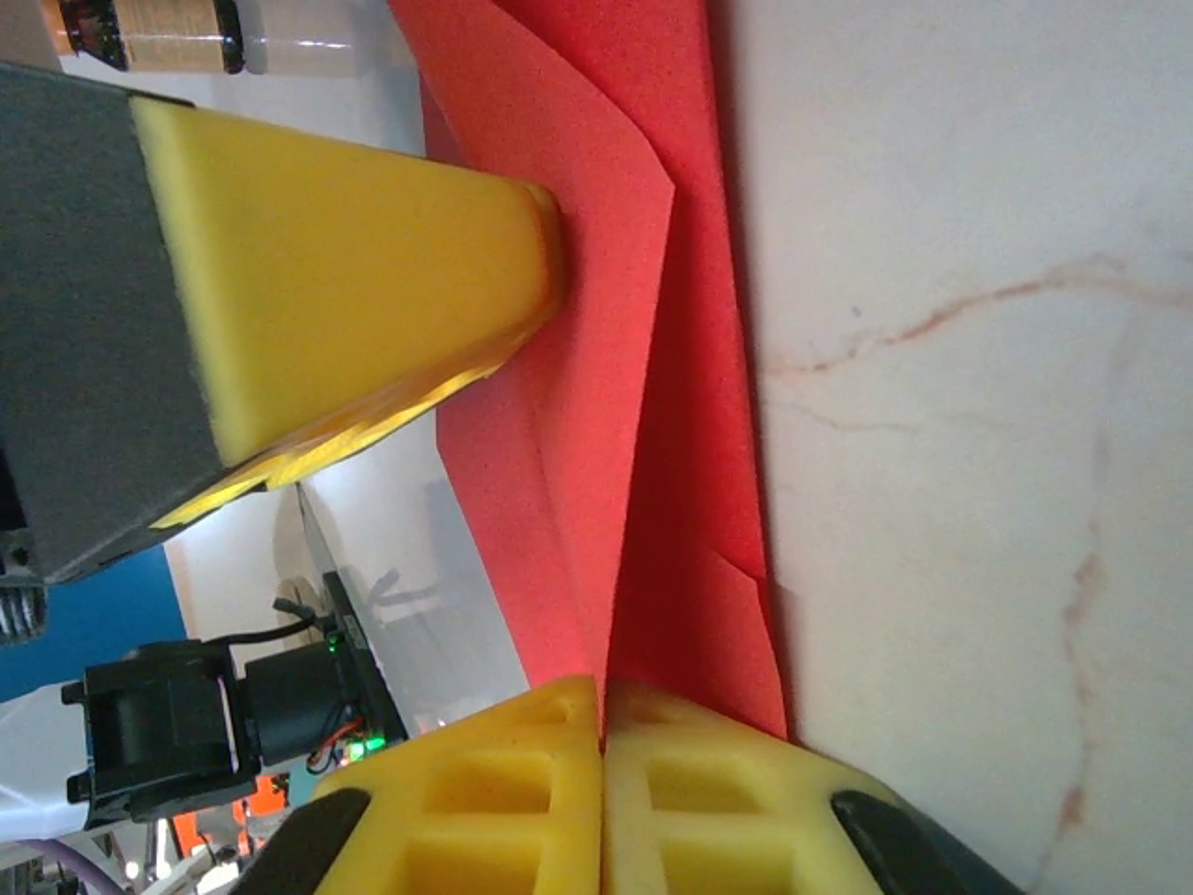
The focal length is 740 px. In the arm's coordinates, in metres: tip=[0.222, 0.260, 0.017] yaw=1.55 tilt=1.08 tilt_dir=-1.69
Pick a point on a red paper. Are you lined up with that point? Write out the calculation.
Red paper: at (548, 88)
Where the gripper would land if lowered straight down: (672, 683)
Gap right in the picture ~ -0.019 m
Gap up in the picture ~ 0.073 m
Picture right, in the arm's axes = (cos(yaw), sin(yaw)) = (cos(1.55), sin(1.55)) = (0.021, 1.000)
Picture up, in the arm's axes = (-sin(yaw), cos(yaw)) = (-1.000, 0.021)
Move = gap right * picture right + gap up * picture up = -0.019 * (0.021, 1.000) + 0.073 * (-1.000, 0.021) = (-0.073, -0.017) m
Goal = tip + move = (0.222, 0.260) + (-0.073, -0.017) = (0.149, 0.243) m
Distance to move = sqrt((-0.073)**2 + (-0.017)**2) = 0.075 m
Lined up (within 0.02 m)? 0.075 >= 0.02, so no
